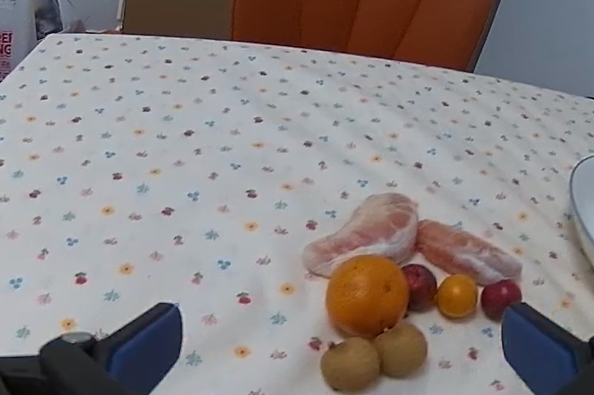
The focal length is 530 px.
Operator: Does the tan round fruit at (400, 348) come in narrower than 0.5 in? Answer yes or no.
Robot: no
Operator: Tell me the move, in the camera's own directions (left/right, up/down, forward/back), that brings the tan round fruit at (400, 348) to where the large orange at (368, 294) is. [inches] Count right and down and forward as positive.
Robot: [-0.6, -1.0, 0.3]
